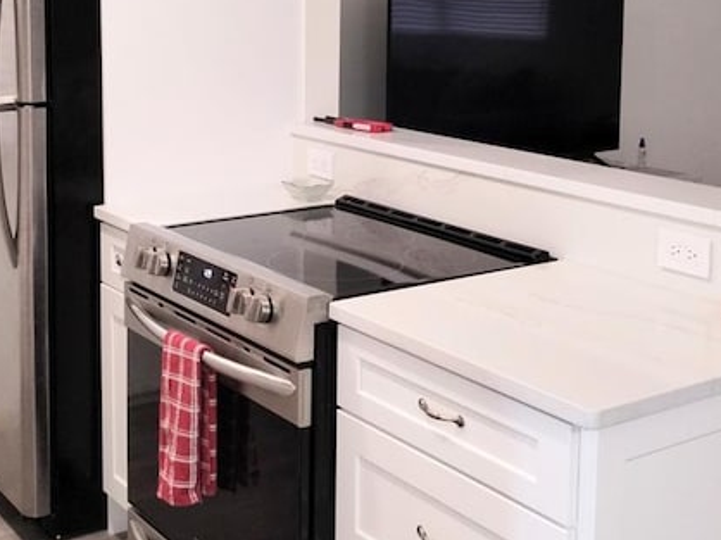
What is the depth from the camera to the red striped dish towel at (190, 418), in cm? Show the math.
Edges: (189, 335), (186, 508)
True span across the view: about 35.9 cm
Span in pixels = sqrt((189 - 186)^2 + (508 - 335)^2) = 173 px
Focal length: about 1180 px
Depth = focal length * true span / span in pixels = 1180 * 35.9 / 173 = 244.9 cm
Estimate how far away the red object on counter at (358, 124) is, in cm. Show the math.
Edges: (313, 119), (393, 129)
True span across the view: about 22.9 cm
Span in pixels = sqrt((393 - 313)^2 + (129 - 119)^2) = 81 px
Depth = focal length * true span / span in pixels = 1180 * 22.9 / 81 = 333.6 cm
